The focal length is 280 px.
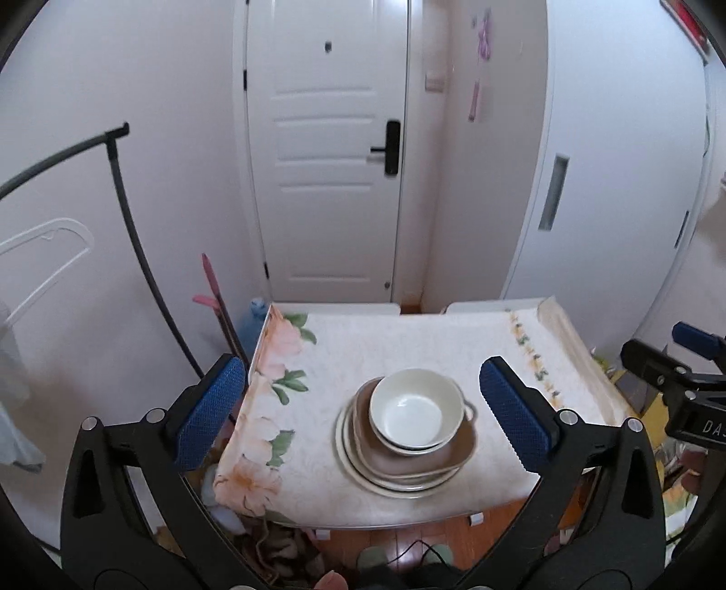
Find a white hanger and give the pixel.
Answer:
(46, 259)

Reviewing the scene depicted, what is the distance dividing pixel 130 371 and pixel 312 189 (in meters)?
1.105

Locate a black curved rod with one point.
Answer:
(132, 236)

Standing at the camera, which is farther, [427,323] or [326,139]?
[326,139]

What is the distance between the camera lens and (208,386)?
85 millimetres

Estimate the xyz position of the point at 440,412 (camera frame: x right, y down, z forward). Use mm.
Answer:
(106, 165, 336)

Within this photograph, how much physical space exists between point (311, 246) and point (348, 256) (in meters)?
0.206

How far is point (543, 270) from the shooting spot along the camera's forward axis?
625mm

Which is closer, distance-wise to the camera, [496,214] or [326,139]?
[496,214]

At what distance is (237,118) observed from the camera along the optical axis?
1071 mm

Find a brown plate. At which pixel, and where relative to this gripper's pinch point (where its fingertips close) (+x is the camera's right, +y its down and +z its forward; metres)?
(409, 461), offset (0.061, 0.184, 0.169)

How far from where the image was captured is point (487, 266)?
2.526 ft

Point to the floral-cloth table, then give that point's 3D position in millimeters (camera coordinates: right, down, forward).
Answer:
[409,345], at (92, 108, 519)

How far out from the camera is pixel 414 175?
125.6 centimetres

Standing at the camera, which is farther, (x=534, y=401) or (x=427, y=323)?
(x=427, y=323)

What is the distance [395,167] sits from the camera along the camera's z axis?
122.8cm

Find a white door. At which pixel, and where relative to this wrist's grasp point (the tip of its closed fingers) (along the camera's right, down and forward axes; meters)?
(327, 159), offset (-0.158, -0.648, 1.080)

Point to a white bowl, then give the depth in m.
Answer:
(411, 415), 0.344 m

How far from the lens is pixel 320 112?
1.091 metres

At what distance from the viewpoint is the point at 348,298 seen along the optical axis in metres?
1.627

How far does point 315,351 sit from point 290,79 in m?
1.224

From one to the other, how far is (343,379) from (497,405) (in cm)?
38.2

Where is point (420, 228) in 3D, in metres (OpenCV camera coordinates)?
(0.312, -0.318, 1.402)
